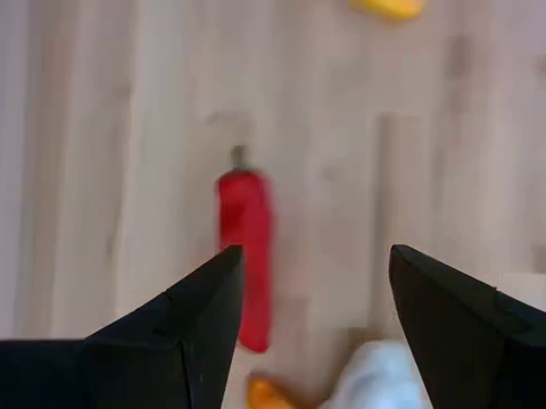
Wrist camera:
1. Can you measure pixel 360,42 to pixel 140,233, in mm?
210 millimetres
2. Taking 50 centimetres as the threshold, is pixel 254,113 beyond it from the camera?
no
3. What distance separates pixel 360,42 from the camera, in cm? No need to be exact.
27 centimetres
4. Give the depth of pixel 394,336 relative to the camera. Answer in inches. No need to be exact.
10 inches
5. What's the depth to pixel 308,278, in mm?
262 millimetres
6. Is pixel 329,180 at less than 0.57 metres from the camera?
yes
